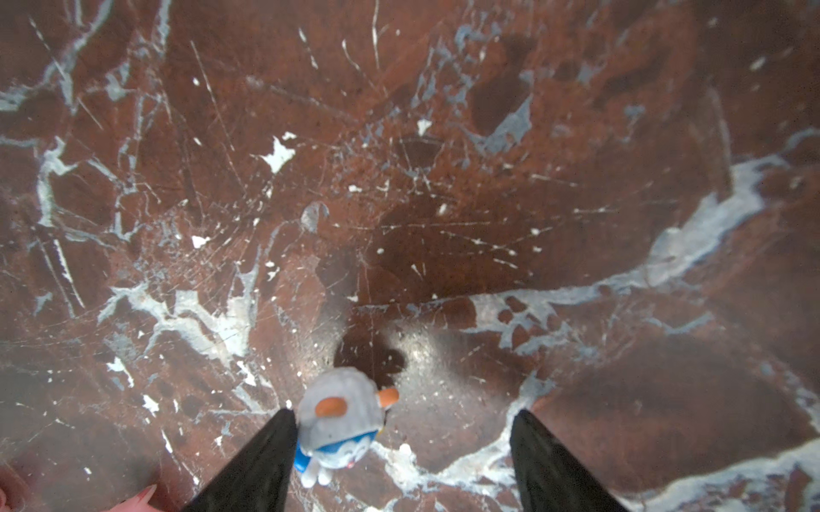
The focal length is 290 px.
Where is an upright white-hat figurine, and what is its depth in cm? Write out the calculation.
Position in the image: (340, 412)
Opposite edges: (296, 408), (368, 448)
Span in the image = √((368 − 296)² + (448 − 408)²) = 82 px
Physical span ≈ 2.8 cm
Distance = focal length × physical span / span in the image = 290 × 2.8 / 82 = 9.9 cm
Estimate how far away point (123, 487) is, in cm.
17.2
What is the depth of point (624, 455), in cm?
10.3
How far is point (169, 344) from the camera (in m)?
0.135
